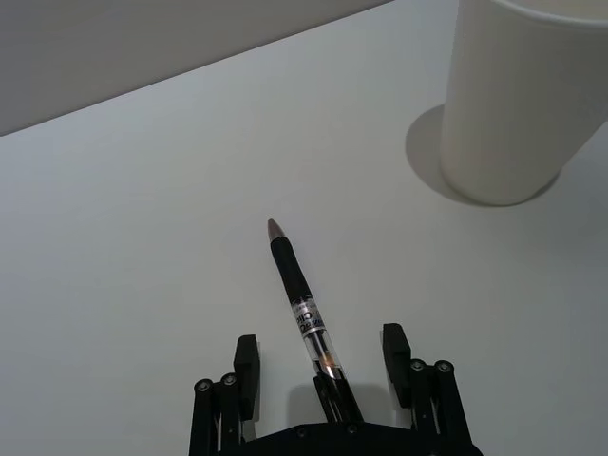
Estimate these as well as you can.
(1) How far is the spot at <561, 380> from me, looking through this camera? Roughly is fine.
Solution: 153 millimetres
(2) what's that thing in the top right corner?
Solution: a white cup
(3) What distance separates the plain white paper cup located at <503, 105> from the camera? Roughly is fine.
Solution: 148 millimetres
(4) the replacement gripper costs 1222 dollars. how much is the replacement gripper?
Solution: 1222 dollars
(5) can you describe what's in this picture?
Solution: a black and clear pen lies on a plain white surface, with its back end between the two black fingers of a gripper. a white cup stands at the upper right, partly cut off by the edge of the photo. there's a plain greyish area in the top left corner.
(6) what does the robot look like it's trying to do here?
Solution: pick up a pen
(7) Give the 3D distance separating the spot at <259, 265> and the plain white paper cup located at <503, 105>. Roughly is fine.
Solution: 131 millimetres
